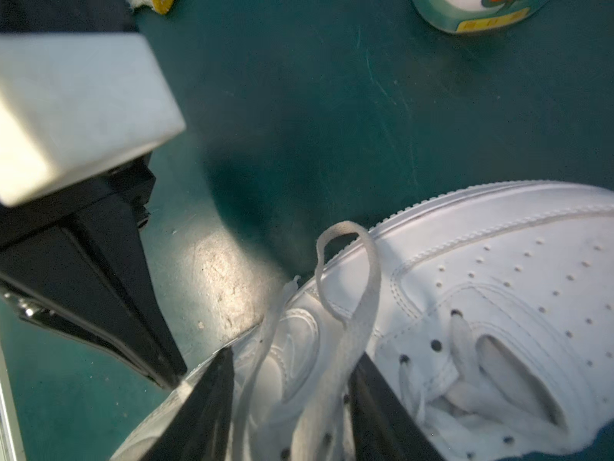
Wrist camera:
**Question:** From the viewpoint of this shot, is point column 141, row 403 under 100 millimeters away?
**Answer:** no

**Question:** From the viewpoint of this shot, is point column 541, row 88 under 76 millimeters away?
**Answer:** no

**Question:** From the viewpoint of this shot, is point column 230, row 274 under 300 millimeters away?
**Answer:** yes

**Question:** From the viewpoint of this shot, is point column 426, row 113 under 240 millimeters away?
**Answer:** yes

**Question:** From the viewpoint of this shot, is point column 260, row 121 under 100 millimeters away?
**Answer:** no

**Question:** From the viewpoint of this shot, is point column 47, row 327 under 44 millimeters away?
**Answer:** no

